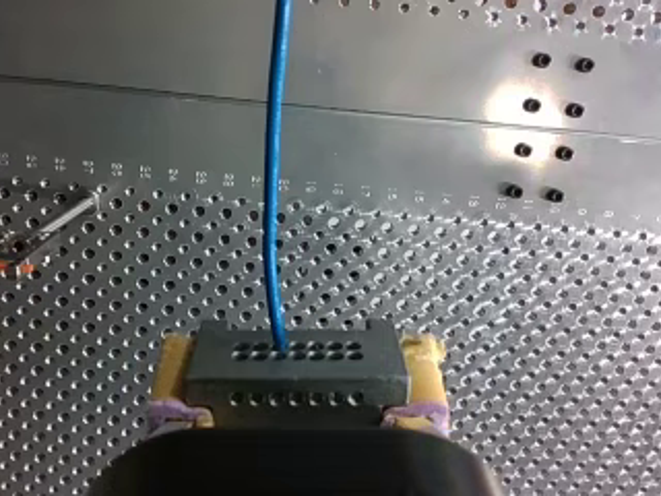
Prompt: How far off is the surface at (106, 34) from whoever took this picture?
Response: 413 mm

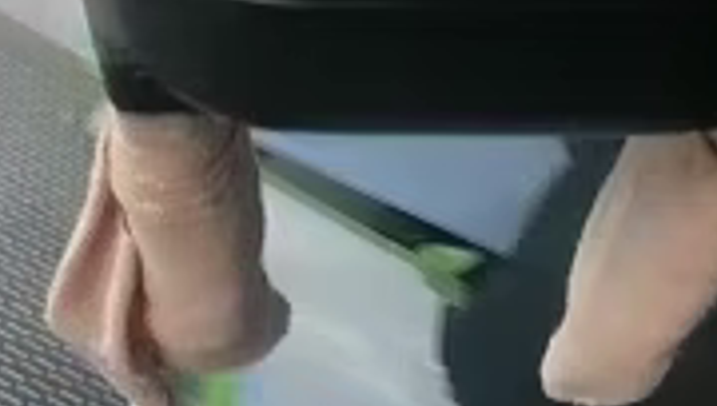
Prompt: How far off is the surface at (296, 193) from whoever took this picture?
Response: 1151 mm

